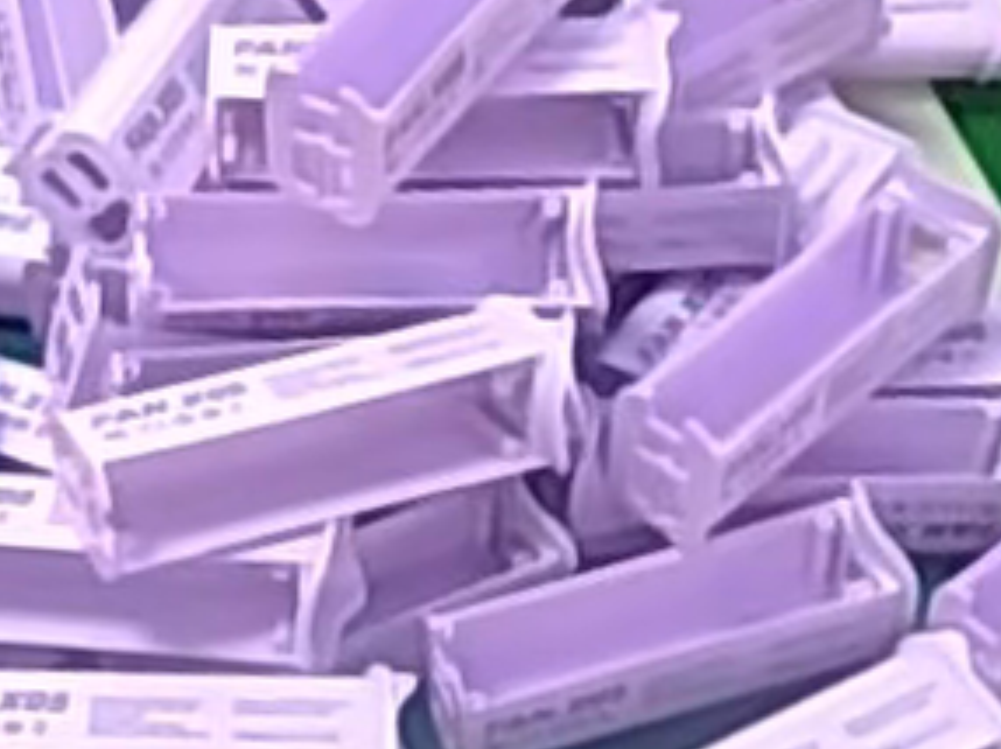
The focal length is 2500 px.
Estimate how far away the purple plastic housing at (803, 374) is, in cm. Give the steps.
Edges: (618, 507), (990, 207)
True size ≈ 10.2 cm
Apparent size = √((990 - 618)² + (507 - 207)²) = 478 px
Depth = focal length · true size / apparent size = 2500 · 10.2 / 478 = 53.3 cm
